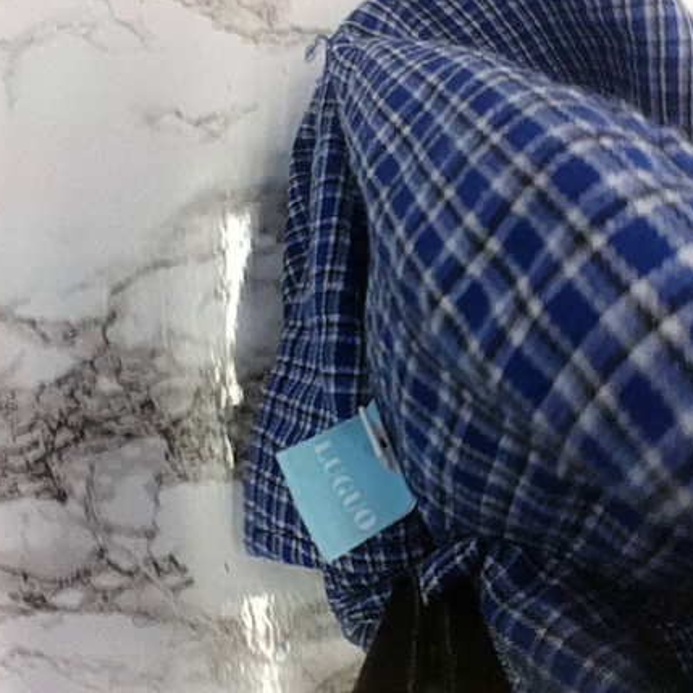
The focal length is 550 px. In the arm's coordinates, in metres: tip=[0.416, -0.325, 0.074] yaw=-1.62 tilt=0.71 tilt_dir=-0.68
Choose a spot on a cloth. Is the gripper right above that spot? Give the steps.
Cloth: at (653, 414)
Going straight down, the gripper lands at: (433, 599)
Gap right in the image ~ 0.002 m
Gap up in the image ~ 0.037 m
Image right, in the arm's axes = (cos(yaw), sin(yaw)) = (cos(-1.62), sin(-1.62)) = (-0.049, -0.999)
Image up, in the arm's axes = (-sin(yaw), cos(yaw)) = (0.999, -0.049)
Move = gap right * image right + gap up * image up = 0.002 * (-0.049, -0.999) + 0.037 * (0.999, -0.049) = (0.037, -0.004) m
Goal = tip + move = (0.416, -0.325) + (0.037, -0.004) = (0.453, -0.329) m
Distance to move = sqrt(0.037**2 + (-0.004)**2) = 0.037 m
Lined up (within 0.02 m)? 0.037 >= 0.02, so no
